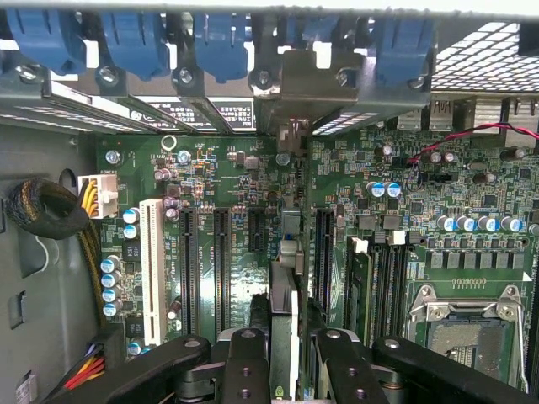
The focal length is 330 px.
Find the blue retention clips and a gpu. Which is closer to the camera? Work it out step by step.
Blue retention clips: pixel (221, 42), depth ~ 7.3 cm
Gpu: pixel (285, 295), depth ~ 13.6 cm
Comparison: 7.3 < 13.6
Closer: blue retention clips
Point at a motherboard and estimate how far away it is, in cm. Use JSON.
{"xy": [472, 210], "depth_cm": 20.4}
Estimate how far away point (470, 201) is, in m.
0.203
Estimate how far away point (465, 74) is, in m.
0.132
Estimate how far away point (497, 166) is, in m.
0.202
